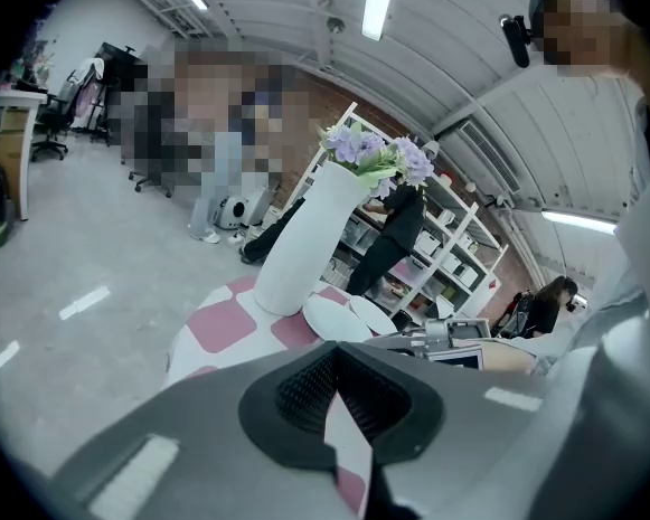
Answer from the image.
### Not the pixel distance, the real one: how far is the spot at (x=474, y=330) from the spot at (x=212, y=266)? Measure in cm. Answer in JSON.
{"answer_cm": 151.1}

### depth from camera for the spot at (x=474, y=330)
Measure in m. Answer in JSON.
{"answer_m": 0.172}

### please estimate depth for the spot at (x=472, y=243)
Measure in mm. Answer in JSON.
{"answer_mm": 1941}

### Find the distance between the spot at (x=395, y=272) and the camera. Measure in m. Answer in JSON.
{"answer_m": 2.042}

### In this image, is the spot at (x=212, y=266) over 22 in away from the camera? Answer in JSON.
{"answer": true}

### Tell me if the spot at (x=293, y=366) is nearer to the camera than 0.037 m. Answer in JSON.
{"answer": false}

